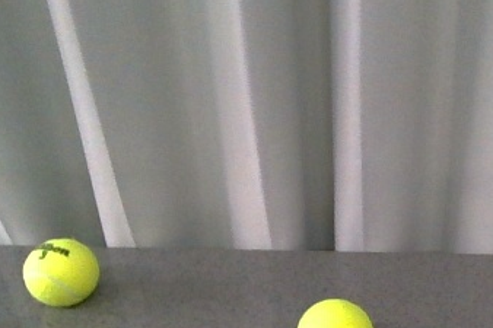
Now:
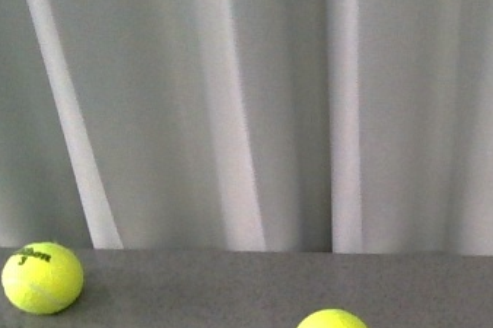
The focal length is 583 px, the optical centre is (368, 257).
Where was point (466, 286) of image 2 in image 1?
[462, 282]
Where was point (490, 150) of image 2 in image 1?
[485, 153]
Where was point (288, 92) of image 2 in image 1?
[293, 98]
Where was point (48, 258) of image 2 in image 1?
[67, 253]
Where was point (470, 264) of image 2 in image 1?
[466, 262]
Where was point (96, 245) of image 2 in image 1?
[110, 244]
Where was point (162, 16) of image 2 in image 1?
[176, 26]
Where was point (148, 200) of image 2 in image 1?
[159, 200]
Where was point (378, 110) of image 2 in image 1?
[379, 114]
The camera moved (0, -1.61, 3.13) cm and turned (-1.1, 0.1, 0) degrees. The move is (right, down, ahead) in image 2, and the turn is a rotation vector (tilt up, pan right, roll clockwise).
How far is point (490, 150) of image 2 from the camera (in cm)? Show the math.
In image 1: (485, 153)
Lens distortion: small
Without the rotation = (485, 153) rotated by (1.1, -0.1, 0) degrees = (484, 141)
Shift in y = 141 - 150 = -9 px, too small to triangulate
Estimated depth ≈ 62.2 cm
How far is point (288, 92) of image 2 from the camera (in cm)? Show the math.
In image 1: (293, 98)
Lens distortion: small
Without the rotation = (293, 98) rotated by (1.1, -0.1, 0) degrees = (292, 86)
Shift in y = 86 - 92 = -6 px, too small to triangulate
Estimated depth ≈ 59.2 cm
